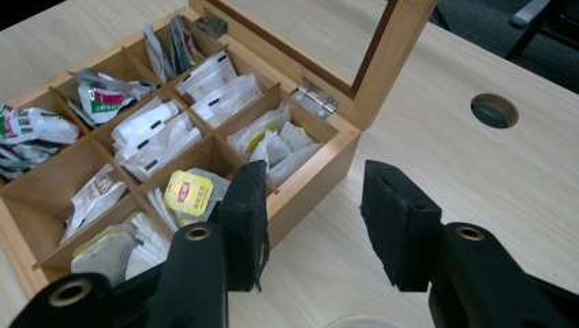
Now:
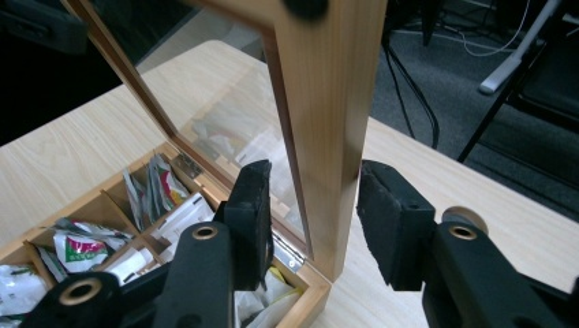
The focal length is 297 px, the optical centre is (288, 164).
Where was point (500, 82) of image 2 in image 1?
[536, 13]
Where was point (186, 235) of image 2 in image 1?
on the gripper
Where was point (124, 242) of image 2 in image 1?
[150, 90]
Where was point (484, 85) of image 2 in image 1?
[517, 16]
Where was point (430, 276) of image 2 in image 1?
on the gripper
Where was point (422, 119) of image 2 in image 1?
hidden
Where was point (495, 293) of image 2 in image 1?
on the gripper
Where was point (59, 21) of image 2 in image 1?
out of view
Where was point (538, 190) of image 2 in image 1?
hidden
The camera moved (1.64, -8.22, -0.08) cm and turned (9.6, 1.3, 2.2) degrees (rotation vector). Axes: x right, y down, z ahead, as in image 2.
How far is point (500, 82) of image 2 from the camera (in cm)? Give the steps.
Same point in image 1: (536, 13)
Lens distortion: small
Without the rotation = (536, 13) rotated by (-9.6, -1.3, -2.2) degrees = (504, 65)
Disparity in y = 65 - 82 = -17 px
Pixels from centre = 65 - 164 = -99 px
Depth = (focal length × move down - pixels from centre × move ahead) / disparity = (297 × (-8.22) - (-99) × (-0.08)) / (-17) = (-2441.34 - 7.92) / (-17) = -2449.26 / (-17) = 144.1 cm
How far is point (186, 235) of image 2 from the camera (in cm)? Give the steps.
Same point in image 1: it moves with the camera, so can't triangulate
Estimated depth ≈ 6.5 cm
